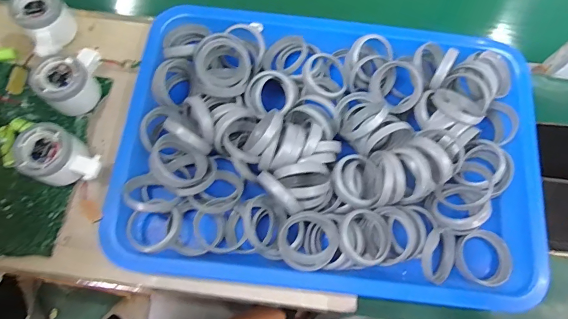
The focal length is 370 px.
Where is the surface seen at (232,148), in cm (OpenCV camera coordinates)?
(-5.7, -1.2, 41.2)

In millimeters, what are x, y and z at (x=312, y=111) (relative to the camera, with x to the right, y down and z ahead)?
(33, -54, 422)

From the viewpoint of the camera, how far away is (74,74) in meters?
0.441

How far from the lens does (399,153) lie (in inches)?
15.78

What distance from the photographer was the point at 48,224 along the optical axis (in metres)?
0.428

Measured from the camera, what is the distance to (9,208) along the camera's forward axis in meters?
0.434

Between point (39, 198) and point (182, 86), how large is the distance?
0.699ft

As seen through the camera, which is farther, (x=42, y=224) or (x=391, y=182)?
(x=42, y=224)

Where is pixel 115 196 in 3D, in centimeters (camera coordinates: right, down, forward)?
(-18.2, 4.0, 40.7)

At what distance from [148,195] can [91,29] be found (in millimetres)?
265

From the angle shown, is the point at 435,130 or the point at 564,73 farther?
the point at 564,73

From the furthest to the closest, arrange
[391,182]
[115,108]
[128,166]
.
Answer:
[115,108] > [128,166] > [391,182]

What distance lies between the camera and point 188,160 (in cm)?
44.0

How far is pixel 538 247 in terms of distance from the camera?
400 millimetres

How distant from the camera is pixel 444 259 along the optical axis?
1.365ft

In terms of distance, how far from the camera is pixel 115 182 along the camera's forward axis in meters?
0.412

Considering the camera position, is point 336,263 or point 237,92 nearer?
point 336,263

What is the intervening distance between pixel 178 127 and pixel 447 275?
0.338 meters

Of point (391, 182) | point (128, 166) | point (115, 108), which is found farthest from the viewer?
point (115, 108)

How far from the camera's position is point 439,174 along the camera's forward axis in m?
0.393

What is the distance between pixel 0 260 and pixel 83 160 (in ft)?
0.469

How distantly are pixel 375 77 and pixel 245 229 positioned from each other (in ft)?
0.781

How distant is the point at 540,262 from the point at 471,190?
3.97 inches
